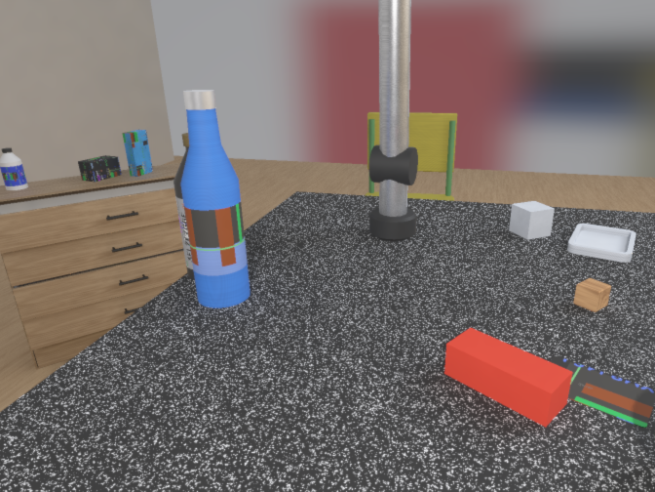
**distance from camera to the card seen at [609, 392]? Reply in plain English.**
In this image, the depth of the card seen at [609, 392] is roughly 15.4 inches.

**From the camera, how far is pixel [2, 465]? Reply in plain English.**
From the look of it, pixel [2, 465] is 14.1 inches from the camera.

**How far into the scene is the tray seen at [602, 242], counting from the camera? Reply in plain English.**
Measured from the camera, the tray seen at [602, 242] is 27.1 inches away.

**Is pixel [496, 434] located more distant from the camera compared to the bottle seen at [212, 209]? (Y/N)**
N

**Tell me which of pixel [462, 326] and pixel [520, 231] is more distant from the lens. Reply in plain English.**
Ranking pixel [462, 326] and pixel [520, 231] by depth, the farther comes out as pixel [520, 231].

